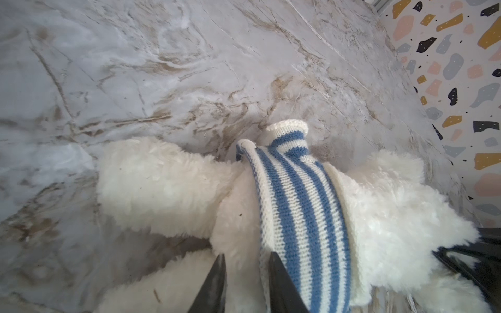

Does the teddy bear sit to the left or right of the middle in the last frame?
right
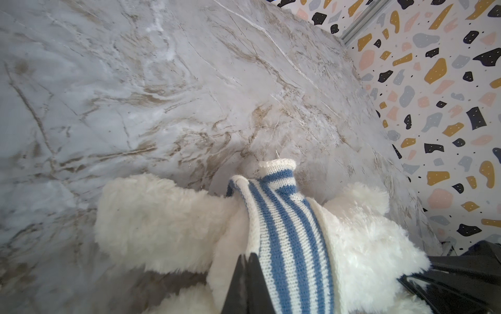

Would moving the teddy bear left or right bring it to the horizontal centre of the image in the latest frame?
left
